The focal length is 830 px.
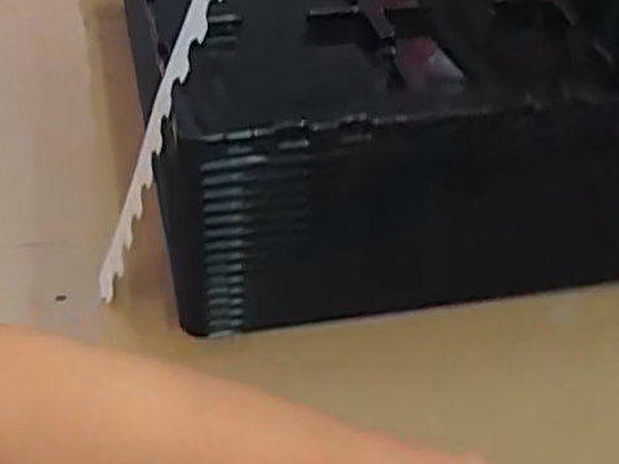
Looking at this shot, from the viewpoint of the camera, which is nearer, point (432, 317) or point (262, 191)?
point (262, 191)

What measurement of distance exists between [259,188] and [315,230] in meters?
0.042

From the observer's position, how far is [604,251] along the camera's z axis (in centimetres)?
45.2

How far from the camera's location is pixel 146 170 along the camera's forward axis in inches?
15.46

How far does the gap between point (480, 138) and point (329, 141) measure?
0.230ft

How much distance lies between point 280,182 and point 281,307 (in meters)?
0.083

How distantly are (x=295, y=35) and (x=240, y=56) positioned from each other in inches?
1.24

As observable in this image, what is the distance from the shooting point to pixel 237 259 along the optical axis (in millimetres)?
404

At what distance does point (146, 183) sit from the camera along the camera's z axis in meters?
0.392

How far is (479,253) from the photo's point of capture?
43.0 centimetres

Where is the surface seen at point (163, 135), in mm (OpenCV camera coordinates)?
(-69, -45, 387)

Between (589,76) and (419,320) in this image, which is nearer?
(589,76)

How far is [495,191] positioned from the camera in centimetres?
40.5

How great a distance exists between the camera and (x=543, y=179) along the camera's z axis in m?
0.405

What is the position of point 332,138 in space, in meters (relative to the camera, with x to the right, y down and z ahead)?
(0.010, -0.041, 0.366)

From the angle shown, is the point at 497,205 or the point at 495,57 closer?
the point at 497,205

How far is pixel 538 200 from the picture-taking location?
0.413 metres

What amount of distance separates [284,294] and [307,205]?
0.193ft

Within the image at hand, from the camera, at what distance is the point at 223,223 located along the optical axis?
38.5 cm

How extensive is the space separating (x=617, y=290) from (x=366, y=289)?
14.6 cm

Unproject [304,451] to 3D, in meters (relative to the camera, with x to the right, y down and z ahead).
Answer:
(-0.002, 0.078, 0.291)
